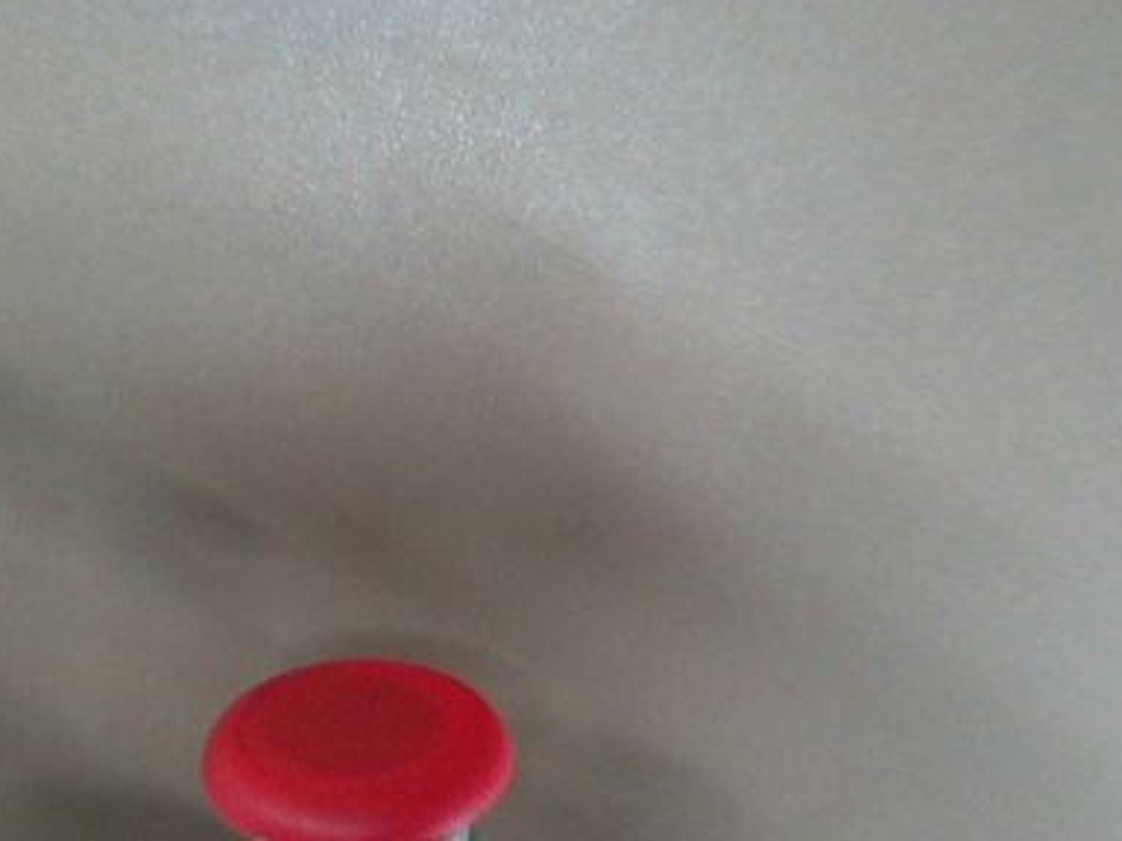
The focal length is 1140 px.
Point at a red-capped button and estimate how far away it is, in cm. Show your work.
Location: (353, 763)
Edge pixels: (203, 766), (511, 766)
Size in pixels = 511 - 203 = 308 px
Real size ~ 3.9 cm
Depth = focal length * real size / size in pixels = 1140 * 3.9 / 308 = 14.4 cm
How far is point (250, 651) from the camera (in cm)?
19.1
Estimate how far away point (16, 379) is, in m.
0.181
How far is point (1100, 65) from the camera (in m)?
0.168
